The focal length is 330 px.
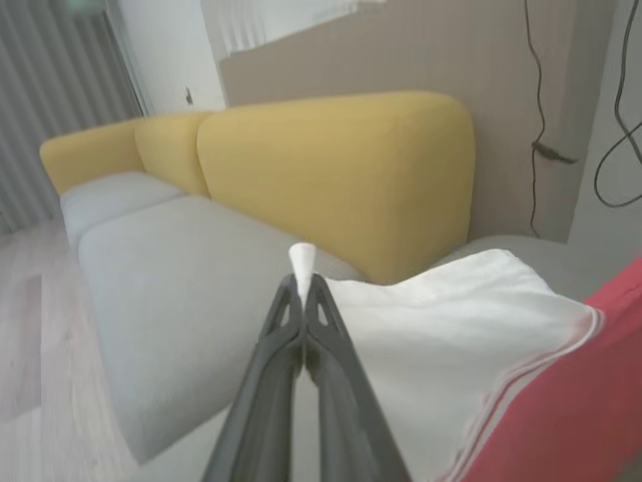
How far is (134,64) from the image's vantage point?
2.68 m

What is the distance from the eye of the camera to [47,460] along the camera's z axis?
75.5cm

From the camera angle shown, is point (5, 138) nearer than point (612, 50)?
No

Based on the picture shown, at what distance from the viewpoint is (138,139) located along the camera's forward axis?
2258 mm

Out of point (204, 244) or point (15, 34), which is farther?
point (15, 34)

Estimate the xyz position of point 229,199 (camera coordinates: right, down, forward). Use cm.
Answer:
(-38.7, -17.3, 136.6)

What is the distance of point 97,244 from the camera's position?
1104 millimetres

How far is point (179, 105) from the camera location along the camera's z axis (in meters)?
2.25

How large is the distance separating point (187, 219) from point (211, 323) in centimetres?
63.4

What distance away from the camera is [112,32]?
2805 millimetres

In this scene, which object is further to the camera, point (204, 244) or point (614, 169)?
point (204, 244)

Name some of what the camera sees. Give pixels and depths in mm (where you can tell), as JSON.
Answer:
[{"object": "wall", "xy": [641, 134], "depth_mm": 662}, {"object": "garment", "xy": [447, 320]}]

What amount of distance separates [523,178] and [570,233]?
0.655ft

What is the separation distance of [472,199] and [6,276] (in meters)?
2.54

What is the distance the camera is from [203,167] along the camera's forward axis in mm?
1468

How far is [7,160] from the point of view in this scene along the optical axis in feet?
8.28

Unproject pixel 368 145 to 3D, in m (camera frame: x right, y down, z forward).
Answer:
(0.098, -0.199, 0.700)

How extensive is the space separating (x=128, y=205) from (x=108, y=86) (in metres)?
2.13
